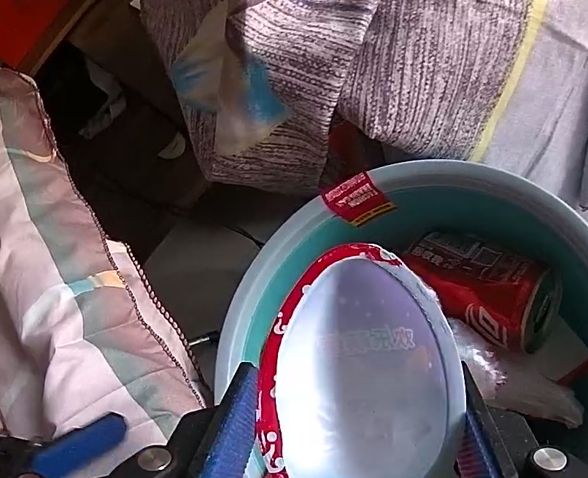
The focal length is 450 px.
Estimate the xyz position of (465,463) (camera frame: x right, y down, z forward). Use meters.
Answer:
(0.037, 0.050, 0.086)

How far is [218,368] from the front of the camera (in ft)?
0.846

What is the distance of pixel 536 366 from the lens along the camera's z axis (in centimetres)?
21.4

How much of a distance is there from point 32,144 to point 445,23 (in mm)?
374

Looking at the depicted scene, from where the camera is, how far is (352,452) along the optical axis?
0.327 feet

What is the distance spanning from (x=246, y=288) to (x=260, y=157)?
80 millimetres

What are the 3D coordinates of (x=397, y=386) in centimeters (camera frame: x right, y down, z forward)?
(2.5, 3.6, 10.3)

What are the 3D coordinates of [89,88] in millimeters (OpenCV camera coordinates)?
(-291, -210, 561)

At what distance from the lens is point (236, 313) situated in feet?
0.872

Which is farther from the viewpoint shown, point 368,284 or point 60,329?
point 60,329

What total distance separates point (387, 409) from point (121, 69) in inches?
22.24

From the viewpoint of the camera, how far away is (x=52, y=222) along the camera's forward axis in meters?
0.296

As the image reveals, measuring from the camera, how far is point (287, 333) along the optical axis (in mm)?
115

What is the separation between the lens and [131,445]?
207 millimetres

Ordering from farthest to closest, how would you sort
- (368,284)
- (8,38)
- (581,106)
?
(8,38) > (581,106) > (368,284)

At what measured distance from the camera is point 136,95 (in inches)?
23.12

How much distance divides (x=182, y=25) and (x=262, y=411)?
1.019 ft

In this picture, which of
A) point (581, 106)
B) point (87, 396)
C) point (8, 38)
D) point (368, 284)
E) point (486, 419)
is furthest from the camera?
point (8, 38)

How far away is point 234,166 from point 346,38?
0.108 m

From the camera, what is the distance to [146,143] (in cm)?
64.8

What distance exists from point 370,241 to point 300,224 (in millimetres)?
49

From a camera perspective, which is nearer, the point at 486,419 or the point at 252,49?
the point at 486,419

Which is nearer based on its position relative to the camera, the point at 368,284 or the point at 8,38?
the point at 368,284
